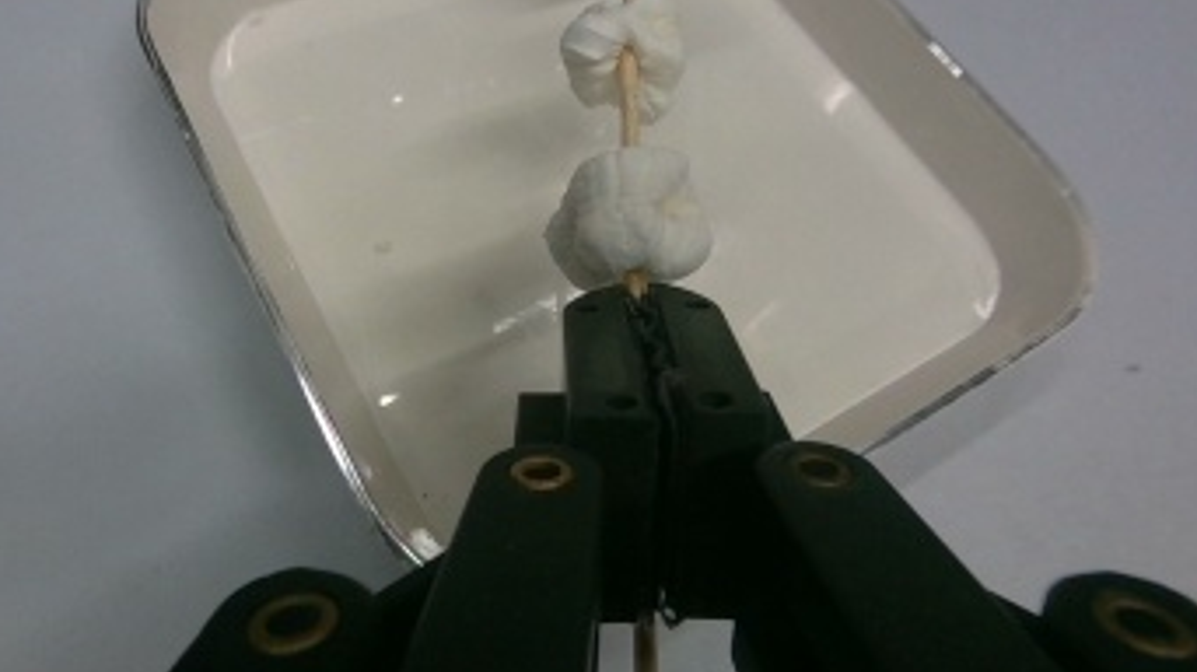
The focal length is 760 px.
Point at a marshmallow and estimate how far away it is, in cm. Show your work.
Position in the image: (628, 225)
Edges: (619, 152), (632, 267)
Span in pixels = sqrt((632 - 619)^2 + (267 - 152)^2) = 116 px
Physical span ≈ 1.7 cm
Depth = focal length * physical span / span in pixels = 760 * 1.7 / 116 = 11.1 cm
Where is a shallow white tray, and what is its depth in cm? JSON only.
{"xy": [348, 26], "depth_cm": 16.4}
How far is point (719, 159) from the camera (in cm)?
16.4
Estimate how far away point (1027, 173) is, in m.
0.155
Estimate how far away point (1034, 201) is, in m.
0.155
